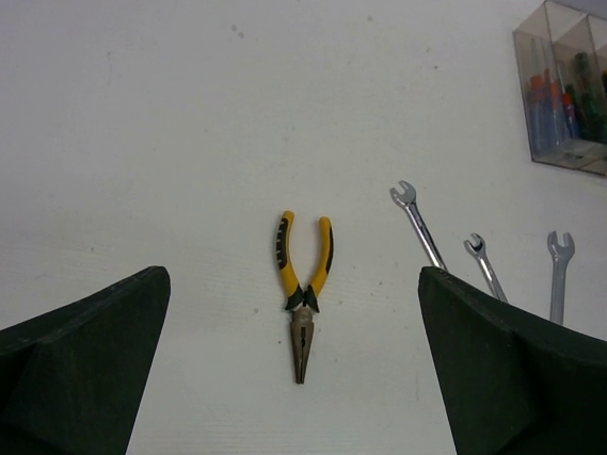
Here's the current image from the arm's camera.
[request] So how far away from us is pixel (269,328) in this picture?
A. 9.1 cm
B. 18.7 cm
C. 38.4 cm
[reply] C
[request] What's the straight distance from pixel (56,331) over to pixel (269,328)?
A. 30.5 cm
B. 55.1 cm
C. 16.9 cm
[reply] A
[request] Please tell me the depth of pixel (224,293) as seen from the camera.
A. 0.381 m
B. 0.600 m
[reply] A
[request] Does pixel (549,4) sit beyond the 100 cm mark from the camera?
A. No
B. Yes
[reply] A
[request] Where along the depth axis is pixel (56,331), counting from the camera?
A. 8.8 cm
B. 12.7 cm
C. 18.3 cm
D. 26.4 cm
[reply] A
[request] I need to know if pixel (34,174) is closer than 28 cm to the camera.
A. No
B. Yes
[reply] A
